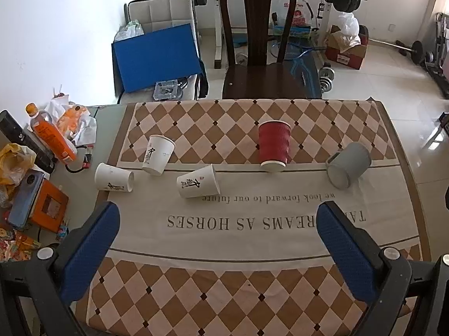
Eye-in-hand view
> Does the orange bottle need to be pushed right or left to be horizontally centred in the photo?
right
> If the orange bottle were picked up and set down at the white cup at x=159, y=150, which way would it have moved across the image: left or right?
right
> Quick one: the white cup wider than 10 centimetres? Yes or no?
no
